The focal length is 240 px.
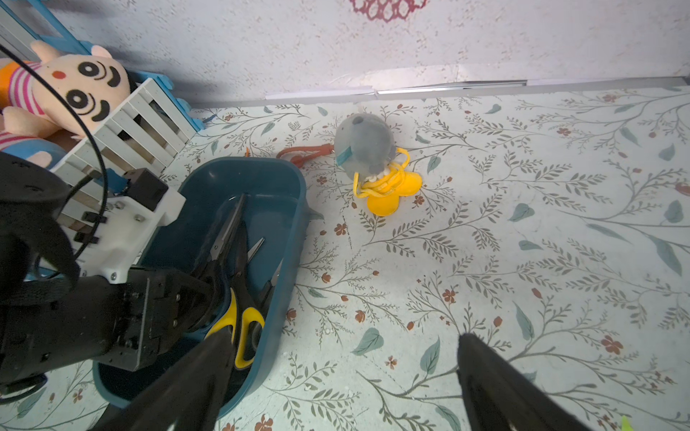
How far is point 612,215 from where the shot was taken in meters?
0.269

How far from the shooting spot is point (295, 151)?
39.1 cm

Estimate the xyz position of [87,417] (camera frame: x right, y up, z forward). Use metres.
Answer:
(-0.271, -0.206, 0.257)

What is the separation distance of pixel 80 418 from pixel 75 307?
19.5 centimetres

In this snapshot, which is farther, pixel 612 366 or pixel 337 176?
pixel 337 176

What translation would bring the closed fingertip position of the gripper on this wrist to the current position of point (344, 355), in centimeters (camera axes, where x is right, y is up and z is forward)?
(0.2, -8.8, 15.3)

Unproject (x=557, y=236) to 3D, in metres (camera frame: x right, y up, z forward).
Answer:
(0.241, -0.026, 0.269)

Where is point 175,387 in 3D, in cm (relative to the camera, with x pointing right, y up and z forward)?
(-4.7, -4.7, 6.8)

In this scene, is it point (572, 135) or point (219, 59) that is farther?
point (219, 59)

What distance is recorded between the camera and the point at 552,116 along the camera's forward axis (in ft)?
1.135

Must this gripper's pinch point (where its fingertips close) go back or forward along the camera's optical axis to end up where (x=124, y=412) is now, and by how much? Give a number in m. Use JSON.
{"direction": "back", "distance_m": 0.036}

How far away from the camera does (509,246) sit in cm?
27.2

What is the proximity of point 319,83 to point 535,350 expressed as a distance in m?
0.484

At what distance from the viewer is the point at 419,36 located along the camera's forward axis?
1.295ft

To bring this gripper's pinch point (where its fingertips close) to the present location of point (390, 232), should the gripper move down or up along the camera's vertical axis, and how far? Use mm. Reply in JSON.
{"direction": "up", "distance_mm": 26}

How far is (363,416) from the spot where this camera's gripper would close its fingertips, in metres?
0.181

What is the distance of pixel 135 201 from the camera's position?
20.9 cm

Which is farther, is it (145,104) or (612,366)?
(145,104)

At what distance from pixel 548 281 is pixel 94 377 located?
0.442m

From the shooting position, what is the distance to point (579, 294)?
0.241m

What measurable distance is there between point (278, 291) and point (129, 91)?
0.374 meters

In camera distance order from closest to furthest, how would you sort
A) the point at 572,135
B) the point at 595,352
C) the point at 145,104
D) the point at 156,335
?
the point at 156,335, the point at 595,352, the point at 572,135, the point at 145,104

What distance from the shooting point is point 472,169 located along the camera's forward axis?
12.81 inches

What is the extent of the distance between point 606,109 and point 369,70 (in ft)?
1.158

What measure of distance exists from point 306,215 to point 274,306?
107mm

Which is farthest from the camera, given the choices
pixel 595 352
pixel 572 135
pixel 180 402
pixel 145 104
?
pixel 145 104

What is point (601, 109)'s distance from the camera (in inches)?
13.28
